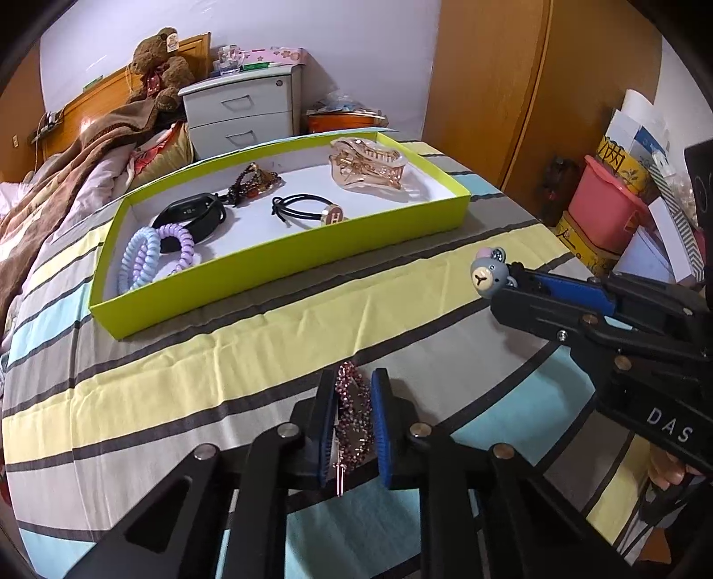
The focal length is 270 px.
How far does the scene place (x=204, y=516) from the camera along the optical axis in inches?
1.71

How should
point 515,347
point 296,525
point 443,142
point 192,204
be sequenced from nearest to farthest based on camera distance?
point 296,525, point 515,347, point 192,204, point 443,142

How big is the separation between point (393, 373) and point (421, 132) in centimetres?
147.6

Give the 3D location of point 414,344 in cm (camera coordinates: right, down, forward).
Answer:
(3.3, 2.0, 14.3)

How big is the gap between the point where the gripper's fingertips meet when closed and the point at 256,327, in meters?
0.058

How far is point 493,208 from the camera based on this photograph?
0.235 meters

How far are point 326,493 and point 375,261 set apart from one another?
138 mm

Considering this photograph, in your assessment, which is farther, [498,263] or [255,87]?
[255,87]

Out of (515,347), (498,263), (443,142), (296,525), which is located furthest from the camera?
(443,142)

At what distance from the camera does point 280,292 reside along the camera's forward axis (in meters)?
0.158

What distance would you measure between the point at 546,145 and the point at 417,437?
80.5 centimetres

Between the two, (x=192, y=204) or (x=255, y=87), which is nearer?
(x=192, y=204)

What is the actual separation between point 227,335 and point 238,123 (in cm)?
92.6

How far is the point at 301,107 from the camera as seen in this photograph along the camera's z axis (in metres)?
1.029

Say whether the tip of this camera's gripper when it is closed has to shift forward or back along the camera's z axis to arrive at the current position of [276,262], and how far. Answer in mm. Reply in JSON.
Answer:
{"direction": "forward", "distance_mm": 19}

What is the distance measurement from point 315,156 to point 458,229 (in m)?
0.162

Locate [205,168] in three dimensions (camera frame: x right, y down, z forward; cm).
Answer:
(-13.8, -13.0, 20.7)

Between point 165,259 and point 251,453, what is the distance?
16.9 cm

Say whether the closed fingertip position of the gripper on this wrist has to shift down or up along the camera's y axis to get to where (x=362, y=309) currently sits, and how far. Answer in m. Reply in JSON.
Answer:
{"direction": "up", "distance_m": 0.033}

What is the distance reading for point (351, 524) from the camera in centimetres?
8.8

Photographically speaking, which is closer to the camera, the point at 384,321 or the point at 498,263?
the point at 498,263

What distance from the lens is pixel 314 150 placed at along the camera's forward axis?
0.246 metres

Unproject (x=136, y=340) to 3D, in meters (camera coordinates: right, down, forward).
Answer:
(-0.134, 0.021, 0.130)

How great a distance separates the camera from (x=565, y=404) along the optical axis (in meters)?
0.120

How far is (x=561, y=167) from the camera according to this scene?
1.694ft

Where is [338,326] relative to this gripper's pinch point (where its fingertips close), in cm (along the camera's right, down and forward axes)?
(-0.7, -2.4, 1.6)

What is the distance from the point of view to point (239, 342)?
13.6cm
